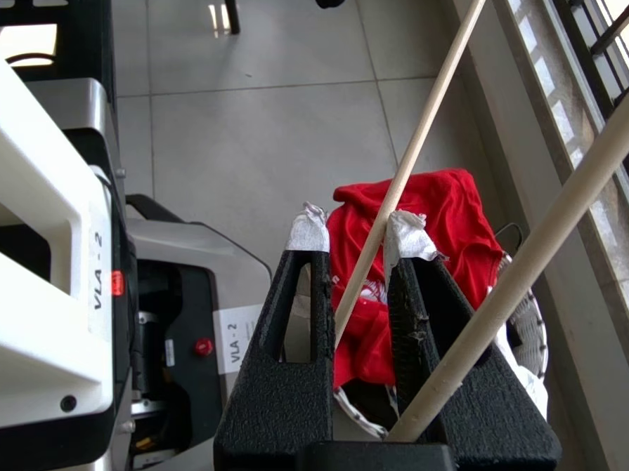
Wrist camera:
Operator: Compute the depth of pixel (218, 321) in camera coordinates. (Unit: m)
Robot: roughly 0.754 m
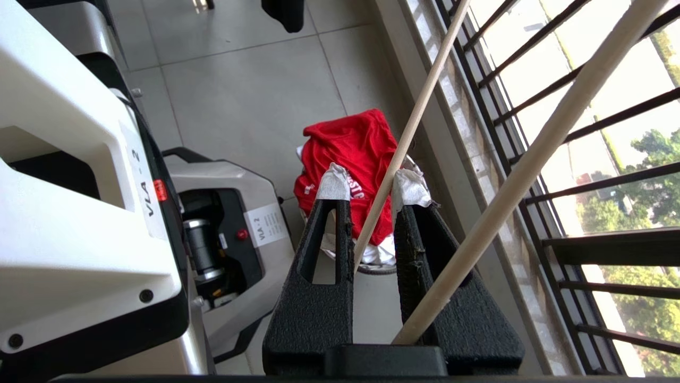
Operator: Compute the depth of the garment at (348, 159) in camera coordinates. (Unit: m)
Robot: roughly 0.920 m
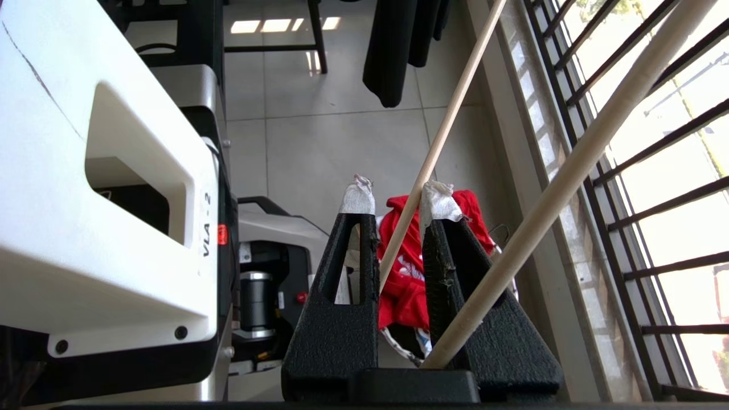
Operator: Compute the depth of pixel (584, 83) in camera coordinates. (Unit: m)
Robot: roughly 1.036 m
